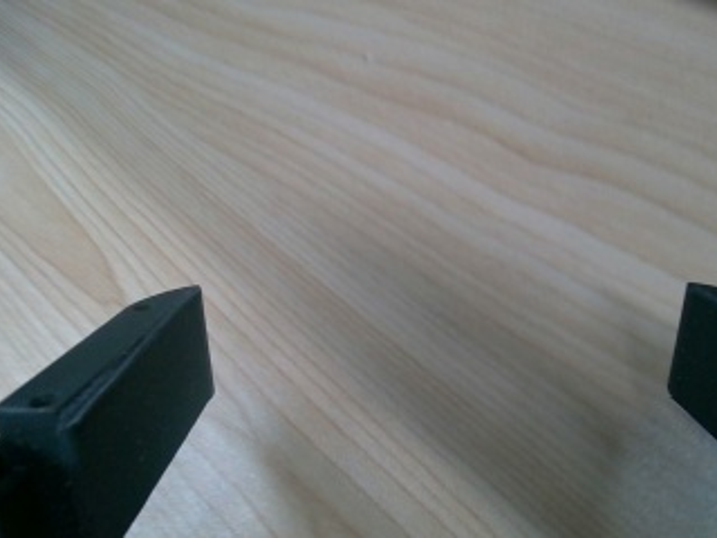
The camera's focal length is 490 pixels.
the camera and pixel column 366, row 45 more than 10 cm apart? Yes or no? Answer: yes
What's the camera's distance to pixel column 276, row 28? Reply in plain English. Answer: Maybe 22.2 cm.
How far back from the lens is pixel column 462, row 422? Reply in plain English. Answer: Roughly 12.2 cm.
Compute the depth of pixel column 511, row 45 in camera coordinates. Reply in plain English. Answer: About 19.9 cm from the camera.
